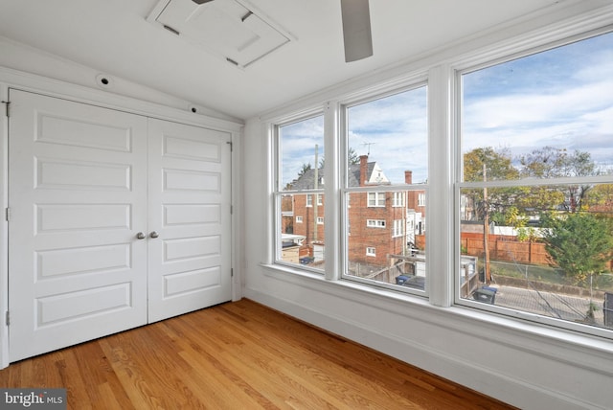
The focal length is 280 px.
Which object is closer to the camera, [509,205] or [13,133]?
[509,205]

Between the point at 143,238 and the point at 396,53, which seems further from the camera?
the point at 143,238

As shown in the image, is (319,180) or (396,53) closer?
(396,53)

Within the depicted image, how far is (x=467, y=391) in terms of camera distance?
187 centimetres

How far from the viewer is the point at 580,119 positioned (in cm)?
164

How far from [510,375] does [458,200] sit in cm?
113

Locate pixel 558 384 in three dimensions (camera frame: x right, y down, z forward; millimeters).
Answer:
(1429, 1017, 1609)

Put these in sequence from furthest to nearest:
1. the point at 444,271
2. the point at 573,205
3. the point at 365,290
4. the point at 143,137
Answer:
the point at 143,137 > the point at 365,290 > the point at 444,271 > the point at 573,205

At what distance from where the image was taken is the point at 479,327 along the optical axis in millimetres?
1860

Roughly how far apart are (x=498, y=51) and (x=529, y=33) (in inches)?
6.6

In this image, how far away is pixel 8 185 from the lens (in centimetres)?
219

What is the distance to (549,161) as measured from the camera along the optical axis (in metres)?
1.73

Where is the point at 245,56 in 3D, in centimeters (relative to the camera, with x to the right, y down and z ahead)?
(-50, -121, 231)

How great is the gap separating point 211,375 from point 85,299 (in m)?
1.43

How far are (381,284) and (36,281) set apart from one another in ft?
9.38

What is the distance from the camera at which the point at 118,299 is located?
2.73 meters

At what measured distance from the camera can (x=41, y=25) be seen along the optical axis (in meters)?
2.03

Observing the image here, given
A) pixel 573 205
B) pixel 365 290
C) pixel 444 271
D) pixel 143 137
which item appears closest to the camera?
pixel 573 205

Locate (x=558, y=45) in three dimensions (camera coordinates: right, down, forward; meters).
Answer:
(1.50, -0.95, 1.69)

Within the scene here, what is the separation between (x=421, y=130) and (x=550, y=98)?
774 mm

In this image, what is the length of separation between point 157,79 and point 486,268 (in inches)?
128

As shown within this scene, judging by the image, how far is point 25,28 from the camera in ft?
6.78

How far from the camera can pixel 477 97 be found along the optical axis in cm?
199
